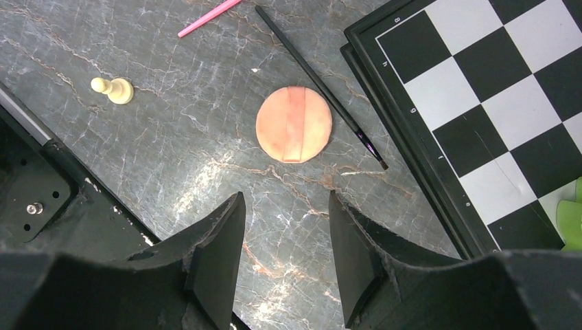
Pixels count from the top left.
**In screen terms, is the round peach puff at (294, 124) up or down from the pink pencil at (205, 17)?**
down

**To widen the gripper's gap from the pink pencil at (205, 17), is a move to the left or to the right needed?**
right

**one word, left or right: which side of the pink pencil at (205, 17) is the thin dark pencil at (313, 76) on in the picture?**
right

